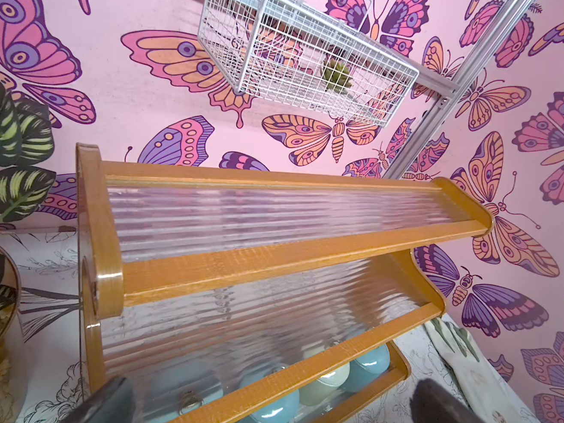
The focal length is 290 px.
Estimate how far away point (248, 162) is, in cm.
62.1
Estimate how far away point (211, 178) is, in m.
0.224
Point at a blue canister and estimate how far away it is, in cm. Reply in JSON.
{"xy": [369, 365], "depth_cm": 41.5}
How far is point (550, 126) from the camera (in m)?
0.607
